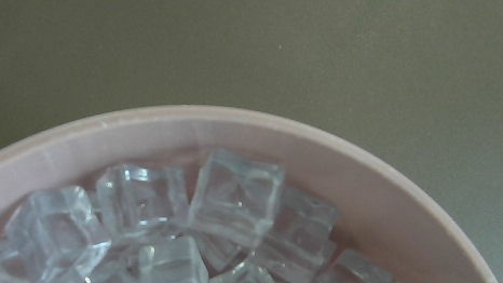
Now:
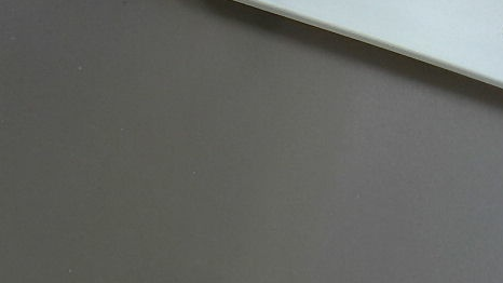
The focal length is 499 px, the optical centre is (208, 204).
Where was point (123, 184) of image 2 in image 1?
out of view
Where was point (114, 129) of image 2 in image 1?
out of view
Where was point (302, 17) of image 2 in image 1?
out of view
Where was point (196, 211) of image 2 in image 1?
out of view
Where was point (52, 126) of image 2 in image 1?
out of view
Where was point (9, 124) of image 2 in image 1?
out of view
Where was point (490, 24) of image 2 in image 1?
out of view
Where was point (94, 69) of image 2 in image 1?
out of view
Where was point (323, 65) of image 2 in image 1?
out of view
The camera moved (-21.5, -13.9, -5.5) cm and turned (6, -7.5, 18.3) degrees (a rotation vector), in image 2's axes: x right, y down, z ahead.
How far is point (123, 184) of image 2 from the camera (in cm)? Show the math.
Same point in image 1: out of view, so can't triangulate
Depth by eye ≈ 29.3 cm
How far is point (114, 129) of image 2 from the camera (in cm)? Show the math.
Same point in image 1: out of view, so can't triangulate
Depth by eye ≈ 29.7 cm
